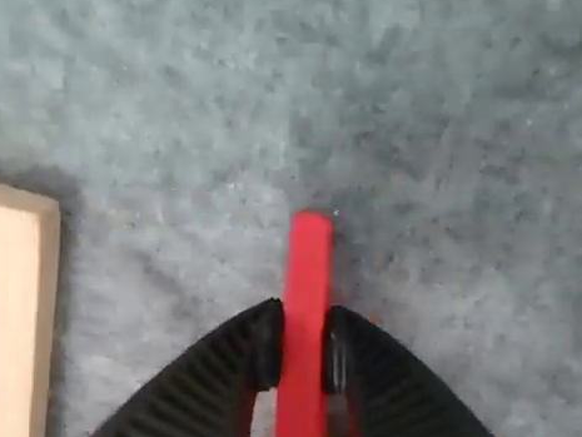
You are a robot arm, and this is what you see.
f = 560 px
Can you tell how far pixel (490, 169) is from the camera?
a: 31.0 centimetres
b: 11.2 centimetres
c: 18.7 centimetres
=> b
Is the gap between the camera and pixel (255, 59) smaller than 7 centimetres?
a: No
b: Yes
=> a
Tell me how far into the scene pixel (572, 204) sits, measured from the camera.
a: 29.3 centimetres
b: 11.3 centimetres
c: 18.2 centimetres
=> b
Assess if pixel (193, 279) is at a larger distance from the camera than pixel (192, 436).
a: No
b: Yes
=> b
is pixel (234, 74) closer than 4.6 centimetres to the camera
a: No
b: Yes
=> a
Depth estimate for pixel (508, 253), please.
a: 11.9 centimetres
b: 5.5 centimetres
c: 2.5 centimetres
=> a
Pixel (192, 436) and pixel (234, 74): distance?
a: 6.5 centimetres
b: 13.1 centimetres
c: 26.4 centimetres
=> a
